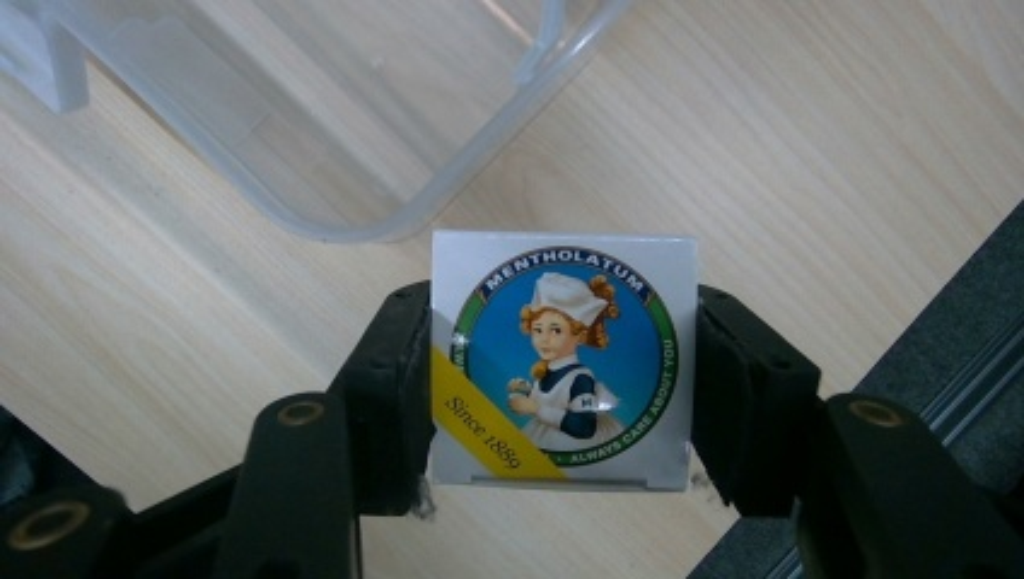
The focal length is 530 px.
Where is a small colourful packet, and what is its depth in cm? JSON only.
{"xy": [563, 329], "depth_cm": 8.8}
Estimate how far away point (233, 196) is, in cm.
25.6
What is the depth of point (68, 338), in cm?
25.1
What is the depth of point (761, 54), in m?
0.281
